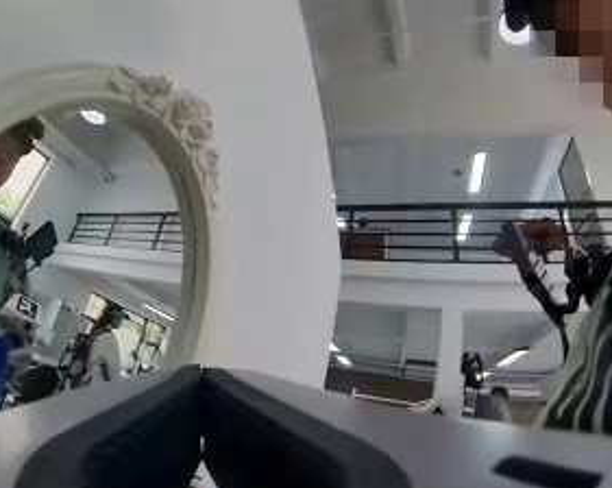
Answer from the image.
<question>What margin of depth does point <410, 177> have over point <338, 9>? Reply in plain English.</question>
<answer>Around 6.3 ft, I think.</answer>
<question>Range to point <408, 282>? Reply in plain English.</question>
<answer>Roughly 13.6 ft.</answer>
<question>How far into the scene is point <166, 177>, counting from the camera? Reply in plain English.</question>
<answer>1.6 ft or so.</answer>
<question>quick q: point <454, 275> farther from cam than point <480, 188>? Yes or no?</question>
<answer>No.</answer>
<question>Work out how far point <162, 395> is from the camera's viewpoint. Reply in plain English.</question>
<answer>I'd estimate 0.3 ft.</answer>
